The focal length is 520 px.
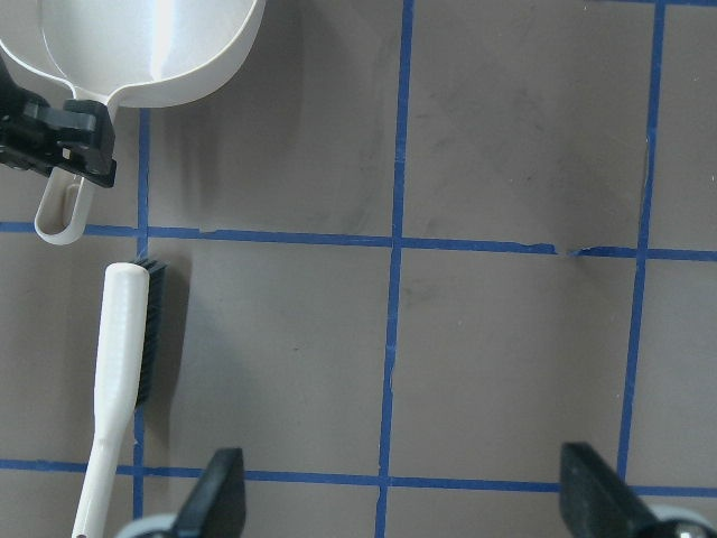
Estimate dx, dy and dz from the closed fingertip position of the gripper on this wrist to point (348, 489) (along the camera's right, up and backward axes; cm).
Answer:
(-2.7, -16.4, -35.8)

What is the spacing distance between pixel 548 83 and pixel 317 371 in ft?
1.16

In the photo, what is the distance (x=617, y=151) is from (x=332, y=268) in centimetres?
29.4

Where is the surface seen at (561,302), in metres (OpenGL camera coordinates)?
(0.191, -0.036, -0.503)

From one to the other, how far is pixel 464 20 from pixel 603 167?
0.19 meters

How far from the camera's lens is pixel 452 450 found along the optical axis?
1.687 ft

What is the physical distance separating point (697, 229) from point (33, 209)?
2.092 feet

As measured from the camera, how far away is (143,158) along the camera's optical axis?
1.608 feet

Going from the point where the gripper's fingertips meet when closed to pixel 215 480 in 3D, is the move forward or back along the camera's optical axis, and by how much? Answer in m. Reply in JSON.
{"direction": "back", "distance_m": 0.035}

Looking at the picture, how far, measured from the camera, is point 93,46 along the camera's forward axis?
1.576 feet

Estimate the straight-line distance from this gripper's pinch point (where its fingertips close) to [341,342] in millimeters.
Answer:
348

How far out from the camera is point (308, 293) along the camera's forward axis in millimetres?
502

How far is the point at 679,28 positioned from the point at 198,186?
476mm

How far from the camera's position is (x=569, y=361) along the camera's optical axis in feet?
1.66

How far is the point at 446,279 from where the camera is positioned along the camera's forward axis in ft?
1.64

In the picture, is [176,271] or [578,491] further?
[176,271]

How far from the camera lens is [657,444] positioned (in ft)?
1.69

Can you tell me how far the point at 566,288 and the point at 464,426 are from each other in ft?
0.55

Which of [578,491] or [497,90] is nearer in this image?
[578,491]

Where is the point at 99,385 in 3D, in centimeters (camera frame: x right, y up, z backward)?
(-23.3, -10.5, -45.2)

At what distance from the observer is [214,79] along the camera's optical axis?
0.42m

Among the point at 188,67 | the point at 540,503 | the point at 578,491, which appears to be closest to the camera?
the point at 578,491

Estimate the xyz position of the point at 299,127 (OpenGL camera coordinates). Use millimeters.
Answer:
(-62, 130, -489)

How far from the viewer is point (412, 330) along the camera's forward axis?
505 millimetres

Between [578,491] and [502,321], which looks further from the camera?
[502,321]

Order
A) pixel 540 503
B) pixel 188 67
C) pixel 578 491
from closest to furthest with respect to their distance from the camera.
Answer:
pixel 578 491 → pixel 188 67 → pixel 540 503

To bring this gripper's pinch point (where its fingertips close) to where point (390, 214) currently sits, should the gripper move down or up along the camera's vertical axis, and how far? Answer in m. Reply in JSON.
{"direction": "up", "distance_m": 0.109}
